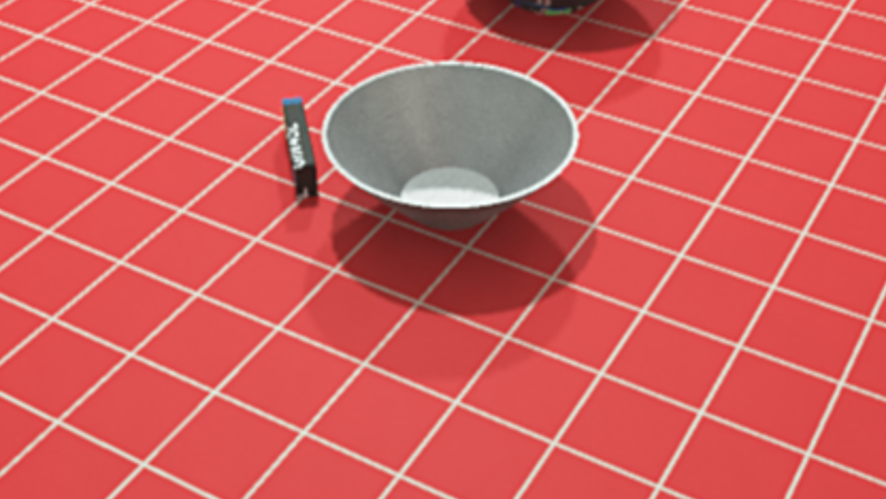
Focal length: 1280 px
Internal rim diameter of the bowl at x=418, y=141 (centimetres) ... 10.4
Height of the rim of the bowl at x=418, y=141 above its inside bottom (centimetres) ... 3.5
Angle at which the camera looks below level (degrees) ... 40
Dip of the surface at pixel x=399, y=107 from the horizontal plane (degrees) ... 49
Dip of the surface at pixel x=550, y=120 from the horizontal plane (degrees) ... 51
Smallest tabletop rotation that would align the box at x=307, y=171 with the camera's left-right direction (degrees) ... 79
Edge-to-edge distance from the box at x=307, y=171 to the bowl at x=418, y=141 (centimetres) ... 1.7
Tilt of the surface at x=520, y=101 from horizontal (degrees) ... 51
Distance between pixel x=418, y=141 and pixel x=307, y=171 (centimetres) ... 5.3
